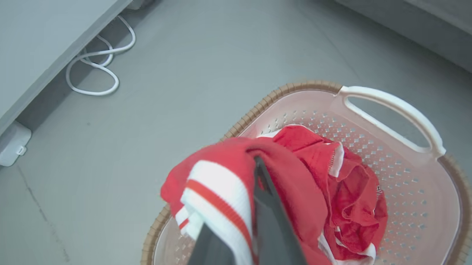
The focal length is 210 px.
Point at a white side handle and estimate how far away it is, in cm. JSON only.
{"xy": [359, 92], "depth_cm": 21.0}
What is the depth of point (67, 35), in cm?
38.5
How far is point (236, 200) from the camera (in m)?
0.069
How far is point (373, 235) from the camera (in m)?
0.262
